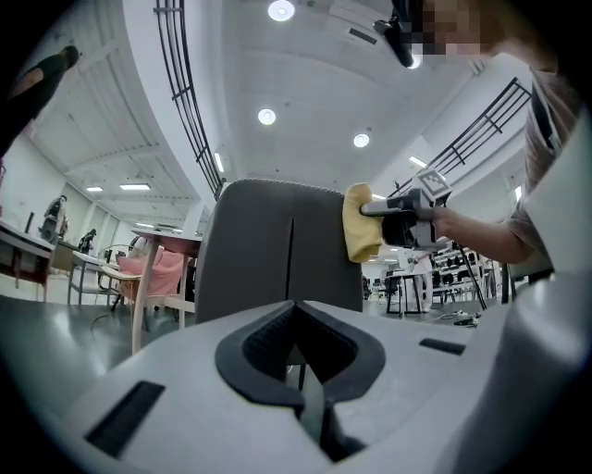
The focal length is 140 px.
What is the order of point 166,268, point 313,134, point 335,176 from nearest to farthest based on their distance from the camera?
1. point 166,268
2. point 313,134
3. point 335,176

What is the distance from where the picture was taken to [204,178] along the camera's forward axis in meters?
2.82

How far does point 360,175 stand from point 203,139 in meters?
6.58

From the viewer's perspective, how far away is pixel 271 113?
3.21 meters

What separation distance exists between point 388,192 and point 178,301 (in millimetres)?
8839

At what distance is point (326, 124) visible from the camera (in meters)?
4.10

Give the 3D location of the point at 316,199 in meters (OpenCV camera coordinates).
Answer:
(0.048, -0.080, 0.299)

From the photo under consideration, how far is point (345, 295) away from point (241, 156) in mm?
6761

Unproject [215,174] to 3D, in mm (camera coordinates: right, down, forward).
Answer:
(-2477, -1898, 3794)

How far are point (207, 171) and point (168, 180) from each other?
1073mm

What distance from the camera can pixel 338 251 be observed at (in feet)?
0.95

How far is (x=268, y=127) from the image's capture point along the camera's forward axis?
434.9 cm

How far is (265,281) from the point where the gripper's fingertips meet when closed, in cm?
15.8

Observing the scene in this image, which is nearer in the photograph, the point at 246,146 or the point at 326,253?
the point at 326,253

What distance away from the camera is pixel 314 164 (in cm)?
603.9

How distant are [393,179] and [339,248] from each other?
7.64 m

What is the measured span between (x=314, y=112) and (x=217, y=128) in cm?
314.1

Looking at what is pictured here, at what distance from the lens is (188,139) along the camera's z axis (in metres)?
2.12

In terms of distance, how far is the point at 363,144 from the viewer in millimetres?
3849

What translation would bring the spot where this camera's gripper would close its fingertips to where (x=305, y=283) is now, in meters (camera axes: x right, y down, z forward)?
(0.013, 0.041, 0.154)

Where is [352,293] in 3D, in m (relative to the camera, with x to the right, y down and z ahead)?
(0.126, 0.125, 0.279)

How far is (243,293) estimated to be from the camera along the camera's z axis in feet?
0.79

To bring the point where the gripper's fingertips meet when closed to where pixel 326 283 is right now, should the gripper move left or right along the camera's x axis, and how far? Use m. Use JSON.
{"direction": "right", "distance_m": 0.057}

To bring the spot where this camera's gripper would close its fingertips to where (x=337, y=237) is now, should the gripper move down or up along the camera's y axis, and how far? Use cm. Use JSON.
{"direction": "up", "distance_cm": 5.0}

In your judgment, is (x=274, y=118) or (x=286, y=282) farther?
(x=274, y=118)

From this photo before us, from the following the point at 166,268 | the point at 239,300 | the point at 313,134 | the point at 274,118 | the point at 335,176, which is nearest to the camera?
the point at 239,300

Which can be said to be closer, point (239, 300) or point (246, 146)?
point (239, 300)
